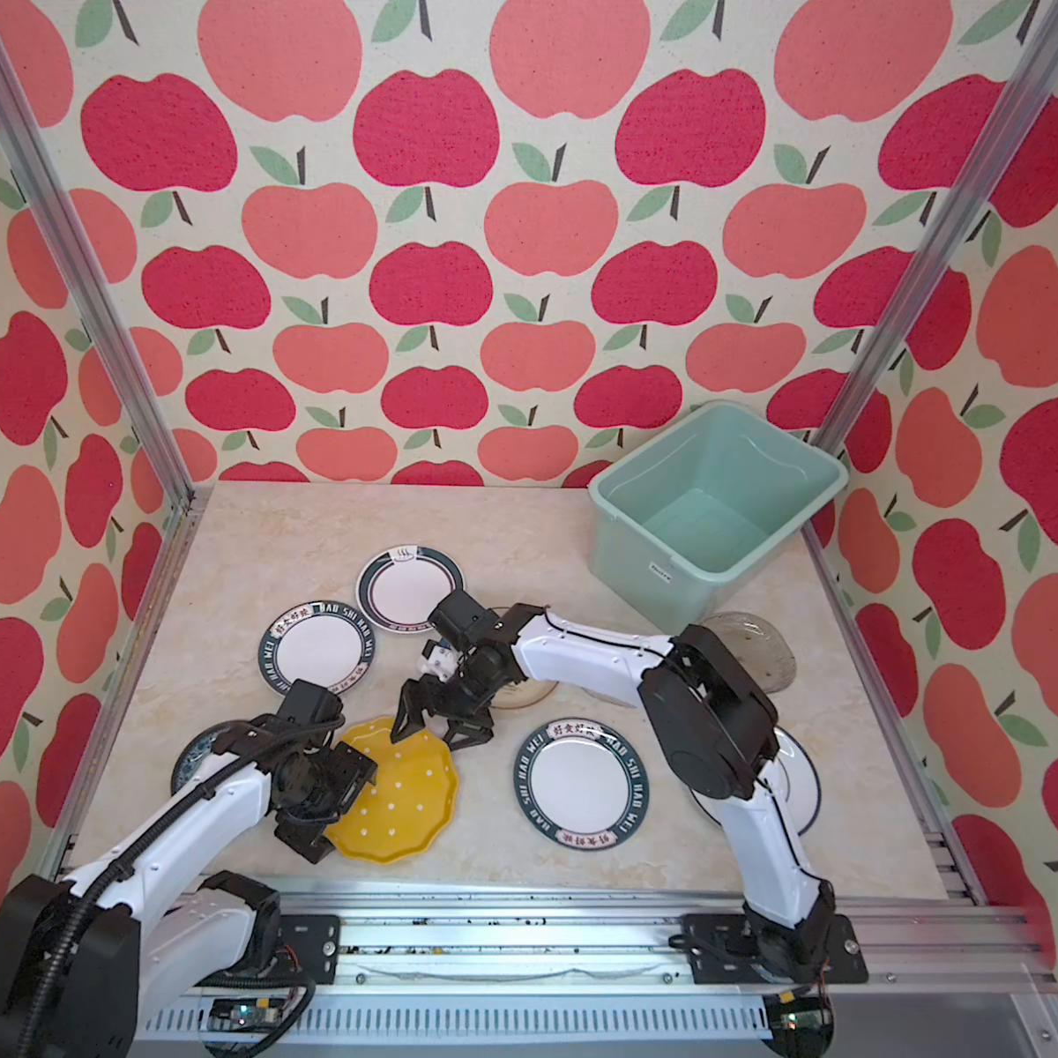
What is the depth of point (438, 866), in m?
0.820
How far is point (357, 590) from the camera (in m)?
1.071
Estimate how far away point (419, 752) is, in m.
0.908
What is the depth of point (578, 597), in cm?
108.2
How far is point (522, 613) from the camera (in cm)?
73.9
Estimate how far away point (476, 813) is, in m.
0.856
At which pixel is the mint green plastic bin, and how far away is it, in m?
(670, 526), 1.192 m
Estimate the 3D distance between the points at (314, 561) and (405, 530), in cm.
17.3
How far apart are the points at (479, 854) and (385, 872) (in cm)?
12.0
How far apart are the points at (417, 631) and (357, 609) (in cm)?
10.5
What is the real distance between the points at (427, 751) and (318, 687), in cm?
25.9
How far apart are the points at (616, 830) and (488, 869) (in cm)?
17.4
